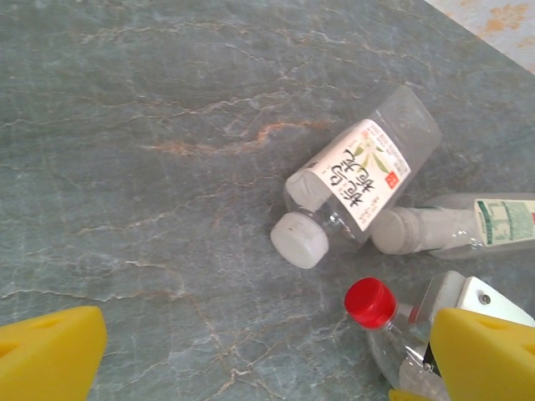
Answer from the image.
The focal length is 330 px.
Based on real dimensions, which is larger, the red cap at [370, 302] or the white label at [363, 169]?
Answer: white label
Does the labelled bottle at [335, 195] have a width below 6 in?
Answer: yep
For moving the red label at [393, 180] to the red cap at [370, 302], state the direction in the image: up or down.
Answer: down
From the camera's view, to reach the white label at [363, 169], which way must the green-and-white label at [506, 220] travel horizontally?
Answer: left
